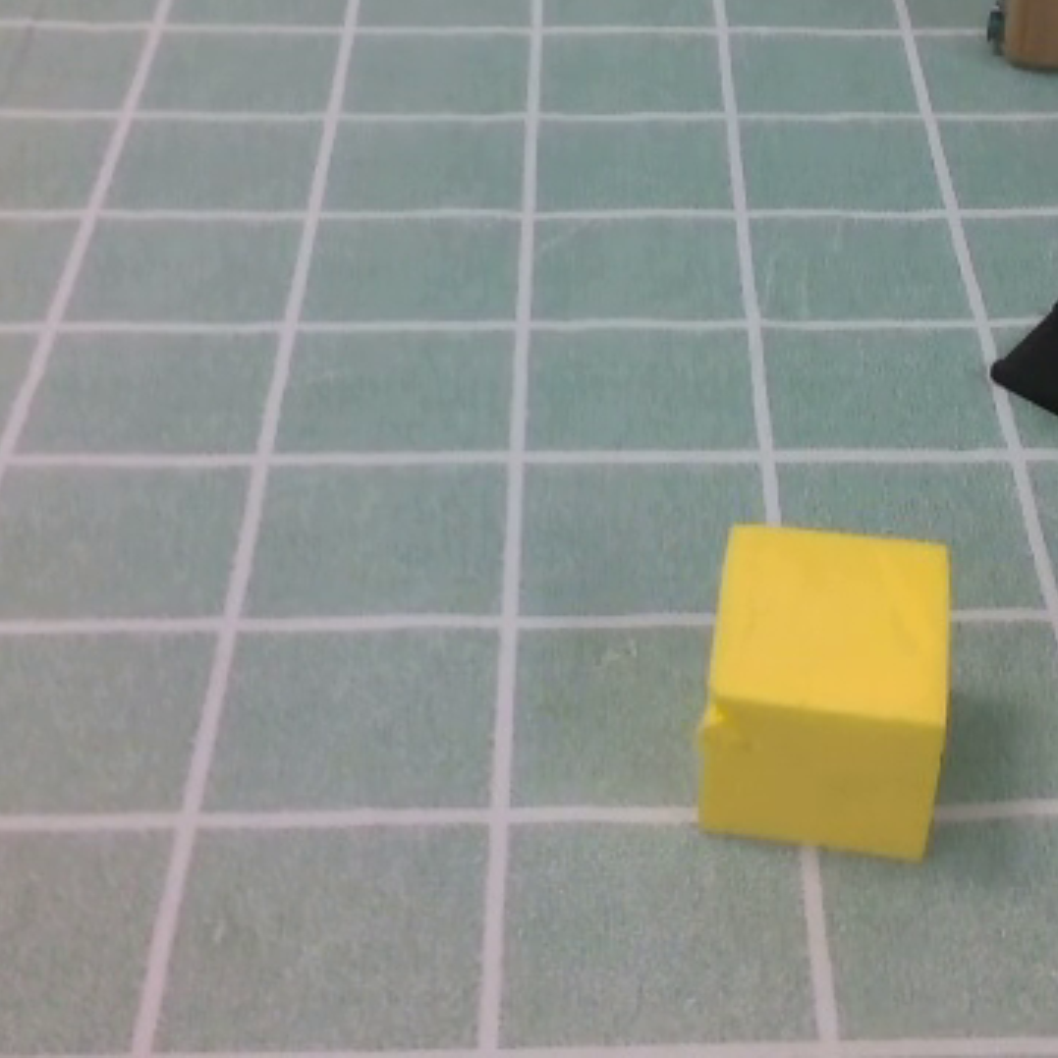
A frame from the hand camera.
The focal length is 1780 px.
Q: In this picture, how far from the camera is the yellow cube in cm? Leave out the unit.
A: 25.7
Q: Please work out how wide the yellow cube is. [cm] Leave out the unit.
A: 3.5
